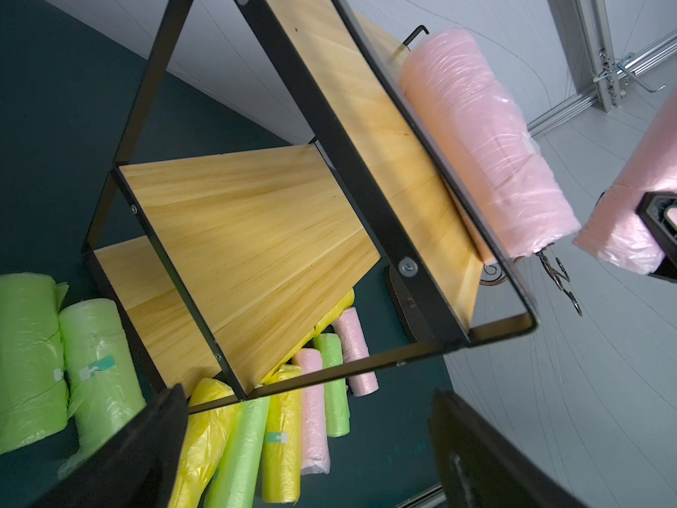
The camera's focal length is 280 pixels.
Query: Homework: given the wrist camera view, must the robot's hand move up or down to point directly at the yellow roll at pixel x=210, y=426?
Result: down
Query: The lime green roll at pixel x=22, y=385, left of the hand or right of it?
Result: left
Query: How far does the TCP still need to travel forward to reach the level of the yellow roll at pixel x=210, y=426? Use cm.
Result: around 12.6 cm
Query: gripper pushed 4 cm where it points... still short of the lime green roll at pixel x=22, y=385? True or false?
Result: true
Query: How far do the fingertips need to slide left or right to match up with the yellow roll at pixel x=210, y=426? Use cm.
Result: left: 10.5 cm
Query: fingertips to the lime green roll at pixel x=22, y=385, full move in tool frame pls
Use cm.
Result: left: 23.2 cm, down: 10.9 cm, forward: 9.4 cm
